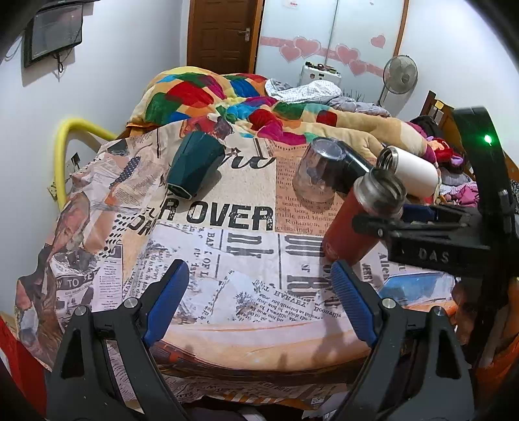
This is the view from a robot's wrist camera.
Depth-wise, which is further back, the red steel-rimmed cup at pixel (x=344, y=236) or the newspaper-print cloth? newspaper-print cloth
Before I go further, how long is the dark green cup at pixel (x=195, y=168)? Report lengths in m. Just the number. 0.101
